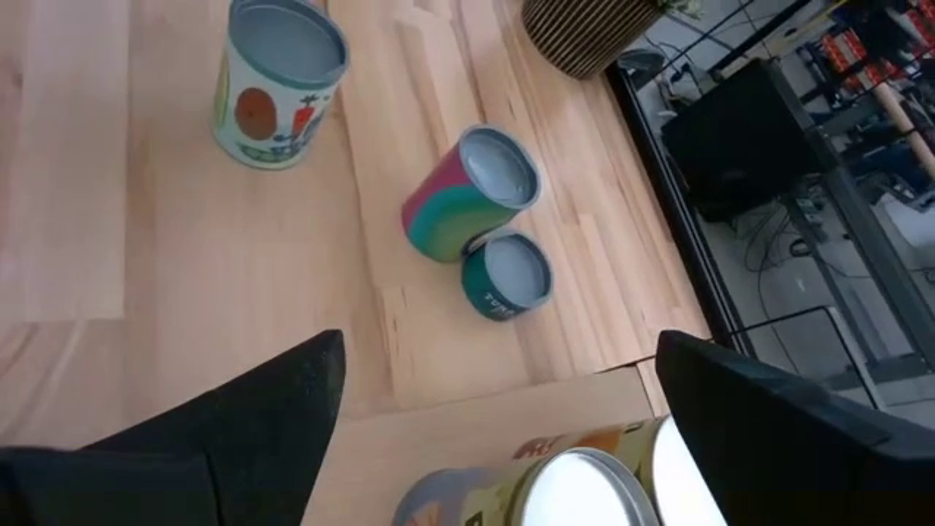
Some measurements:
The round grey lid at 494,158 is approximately 64 mm in width.
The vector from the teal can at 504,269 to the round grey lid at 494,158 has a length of 82 mm.
